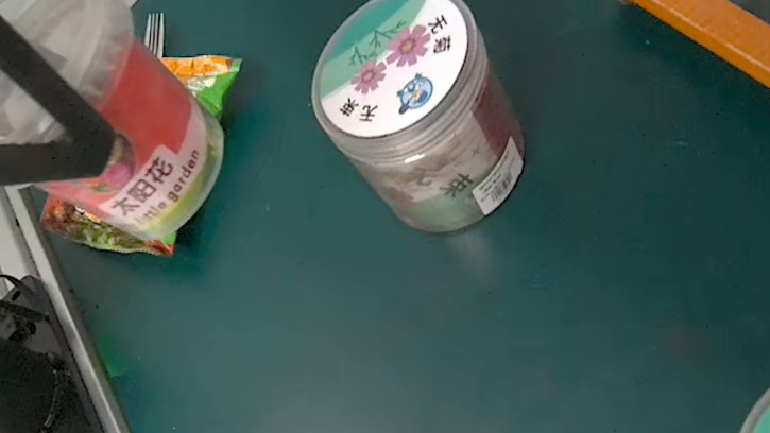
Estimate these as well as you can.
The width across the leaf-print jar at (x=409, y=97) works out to 0.079 m.
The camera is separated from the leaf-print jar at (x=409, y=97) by 0.322 m.
